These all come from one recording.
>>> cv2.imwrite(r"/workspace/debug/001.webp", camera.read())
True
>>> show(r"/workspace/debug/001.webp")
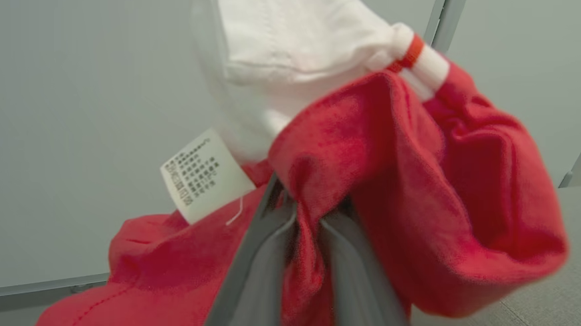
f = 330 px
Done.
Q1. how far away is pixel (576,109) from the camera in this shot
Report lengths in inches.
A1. Approximately 42.1 inches.

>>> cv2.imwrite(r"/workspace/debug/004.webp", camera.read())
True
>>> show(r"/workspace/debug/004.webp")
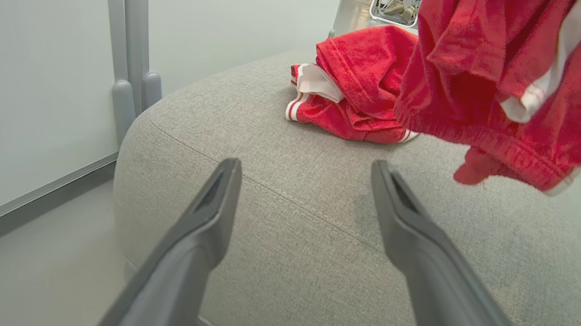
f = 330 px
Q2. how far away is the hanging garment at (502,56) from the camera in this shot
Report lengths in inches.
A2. Approximately 6.7 inches.

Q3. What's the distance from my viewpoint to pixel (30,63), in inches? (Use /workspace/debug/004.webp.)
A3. Approximately 18.3 inches.

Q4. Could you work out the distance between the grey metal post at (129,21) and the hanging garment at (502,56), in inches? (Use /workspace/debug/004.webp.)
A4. Approximately 23.9 inches.

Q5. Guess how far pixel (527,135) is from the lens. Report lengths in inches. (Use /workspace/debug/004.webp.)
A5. Approximately 7.7 inches.

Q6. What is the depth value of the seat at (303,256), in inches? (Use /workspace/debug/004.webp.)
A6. Approximately 11.6 inches.

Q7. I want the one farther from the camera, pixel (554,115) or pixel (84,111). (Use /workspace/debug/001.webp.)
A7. Pixel (554,115).

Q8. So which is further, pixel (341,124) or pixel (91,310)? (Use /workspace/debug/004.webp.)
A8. Pixel (91,310).

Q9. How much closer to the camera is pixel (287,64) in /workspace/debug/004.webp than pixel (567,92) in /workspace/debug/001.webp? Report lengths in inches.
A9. 19.1 inches.

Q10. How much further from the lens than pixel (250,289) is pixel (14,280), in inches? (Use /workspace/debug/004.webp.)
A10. Approximately 7.0 inches.

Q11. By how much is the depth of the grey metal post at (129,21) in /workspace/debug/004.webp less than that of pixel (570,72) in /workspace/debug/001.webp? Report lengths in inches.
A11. 14.5 inches.

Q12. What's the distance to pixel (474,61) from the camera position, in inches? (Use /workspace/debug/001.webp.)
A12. Approximately 30.1 inches.

